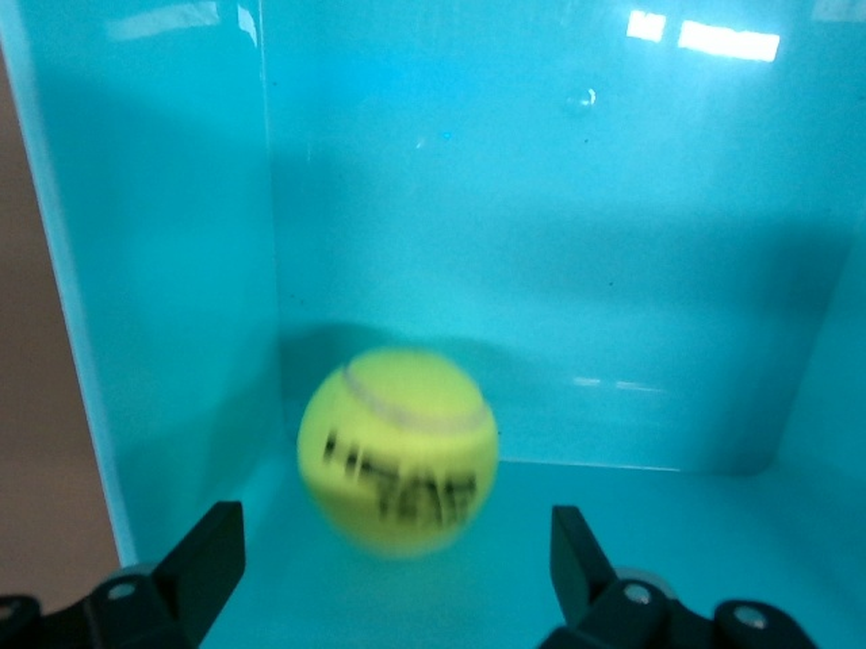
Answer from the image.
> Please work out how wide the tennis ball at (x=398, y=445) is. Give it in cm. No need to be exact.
7 cm
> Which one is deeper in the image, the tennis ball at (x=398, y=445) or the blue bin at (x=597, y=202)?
the blue bin
